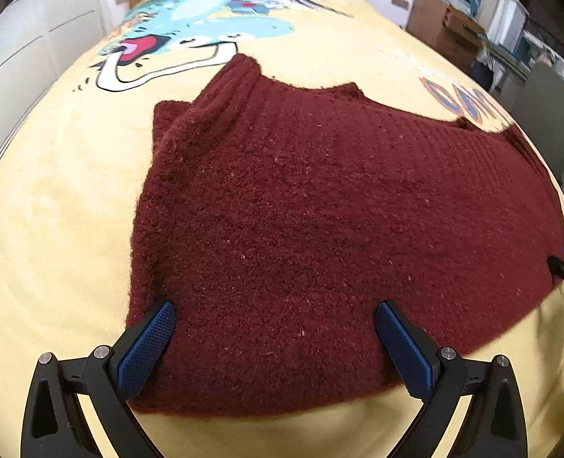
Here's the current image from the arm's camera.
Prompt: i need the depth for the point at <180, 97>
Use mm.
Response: approximately 230 millimeters

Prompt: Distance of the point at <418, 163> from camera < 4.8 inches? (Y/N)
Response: N

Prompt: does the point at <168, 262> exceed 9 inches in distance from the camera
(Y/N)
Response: N

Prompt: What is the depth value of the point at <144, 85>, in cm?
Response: approximately 24.8 centimeters

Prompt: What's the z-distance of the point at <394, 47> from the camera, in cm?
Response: approximately 46.2 centimeters

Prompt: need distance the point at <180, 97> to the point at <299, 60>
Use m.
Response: approximately 0.198 meters

